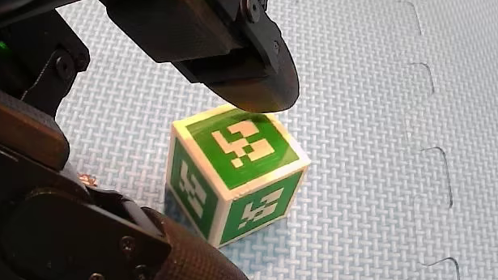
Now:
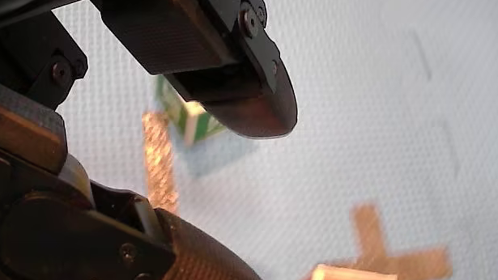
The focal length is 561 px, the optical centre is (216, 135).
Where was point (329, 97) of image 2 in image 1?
[316, 205]
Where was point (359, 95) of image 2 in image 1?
[357, 210]
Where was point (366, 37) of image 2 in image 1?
[382, 145]
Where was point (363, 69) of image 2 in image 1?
[370, 180]
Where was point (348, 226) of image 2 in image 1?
out of view
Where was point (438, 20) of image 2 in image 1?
[477, 141]
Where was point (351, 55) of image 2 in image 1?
[357, 161]
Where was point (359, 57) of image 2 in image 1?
[367, 165]
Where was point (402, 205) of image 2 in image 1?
out of view
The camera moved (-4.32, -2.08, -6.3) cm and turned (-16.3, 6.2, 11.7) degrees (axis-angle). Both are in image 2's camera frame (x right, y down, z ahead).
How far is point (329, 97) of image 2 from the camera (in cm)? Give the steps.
In image 1: (316, 205)
Lens distortion: small
With the camera's turn undone = (316, 205) rotated by (16.3, -6.2, -11.7) degrees = (251, 30)
Parallax in x = 251 - 329 = -78 px
Pixels from centre = 251 - 216 = 35 px
Depth = (focal length * move right - pixels from centre * move ahead) / parallax = (561 * (-4.32) - 35 * (-6.3)) / (-78) = (-2423.52 - (-220.5)) / (-78) = -2203.02 / (-78) = 28.2 cm
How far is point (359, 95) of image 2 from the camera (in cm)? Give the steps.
In image 1: (357, 210)
Lens distortion: too large to triangulate
Depth by eye ~ 28.1 cm
